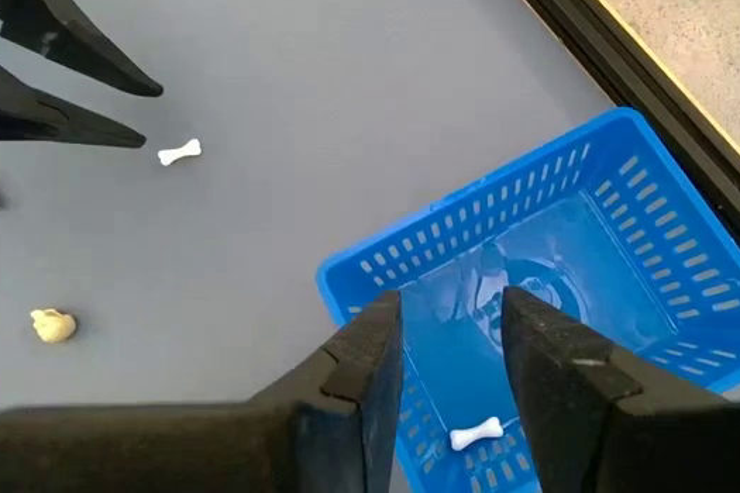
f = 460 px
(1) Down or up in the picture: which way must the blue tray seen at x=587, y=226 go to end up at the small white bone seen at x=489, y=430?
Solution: Down.
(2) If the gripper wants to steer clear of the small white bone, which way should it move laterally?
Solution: Left.
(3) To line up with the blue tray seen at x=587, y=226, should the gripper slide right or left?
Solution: Right.
